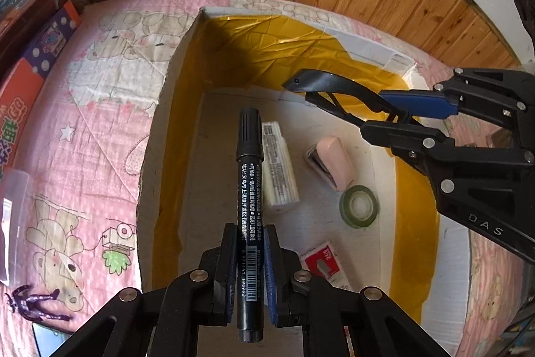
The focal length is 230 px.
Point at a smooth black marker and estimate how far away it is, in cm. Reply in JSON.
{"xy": [249, 185], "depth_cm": 12.3}
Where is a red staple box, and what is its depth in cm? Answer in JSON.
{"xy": [325, 266], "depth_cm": 19.9}
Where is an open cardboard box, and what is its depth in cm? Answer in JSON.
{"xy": [161, 133], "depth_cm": 12.9}
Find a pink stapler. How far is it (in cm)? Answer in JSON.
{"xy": [333, 162], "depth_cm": 21.7}
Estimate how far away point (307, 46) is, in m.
0.19
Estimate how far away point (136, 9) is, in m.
0.31
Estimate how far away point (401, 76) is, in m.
0.20
